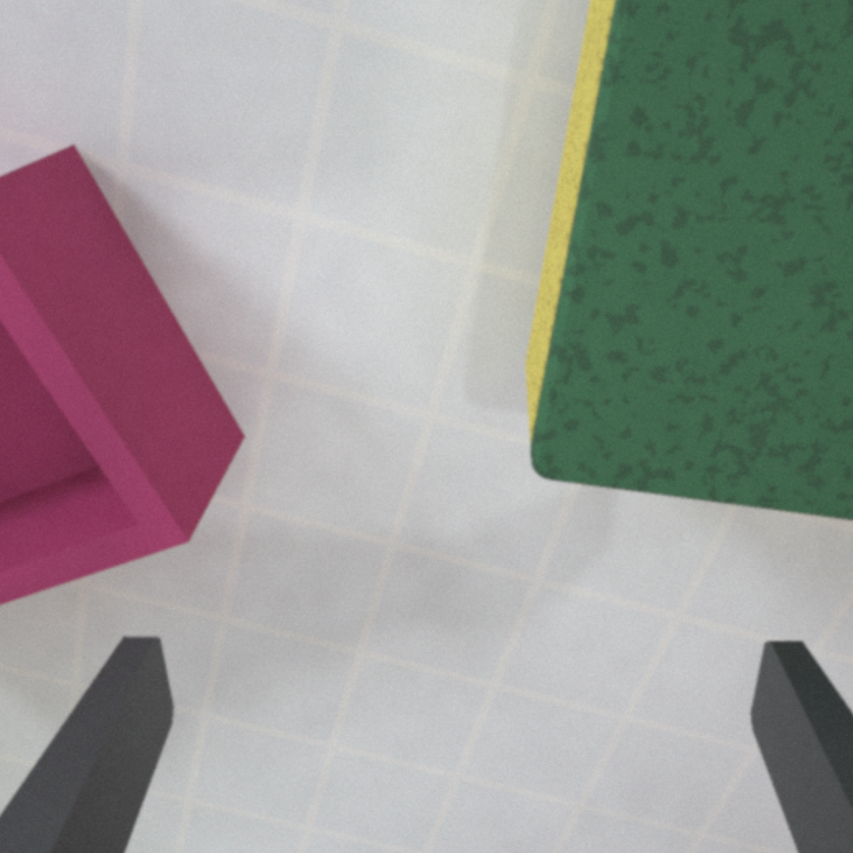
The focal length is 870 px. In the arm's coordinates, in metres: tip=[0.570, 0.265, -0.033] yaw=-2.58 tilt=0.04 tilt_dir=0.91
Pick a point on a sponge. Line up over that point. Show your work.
Sponge: pixel (792, 249)
Going straight down, the gripper lands at: (471, 465)
Offset right in the image: about 0.042 m
Offset up in the image: about 0.056 m
Image right, in the arm's axes = (cos(yaw), sin(yaw)) = (cos(-2.58), sin(-2.58)) = (-0.846, -0.533)
Image up, in the arm's axes = (-sin(yaw), cos(yaw)) = (0.533, -0.846)
Move = offset right * image right + offset up * image up = 0.042 * (-0.846, -0.533) + 0.056 * (0.533, -0.846) = (-0.006, -0.070) m
Target = tip + move = (0.570, 0.265) + (-0.006, -0.070) = (0.564, 0.195) m
Distance to move = sqrt((-0.006)^2 + (-0.070)^2) = 0.070 m
Lined up already (within 0.02 m)? 0.070 >= 0.02, so no
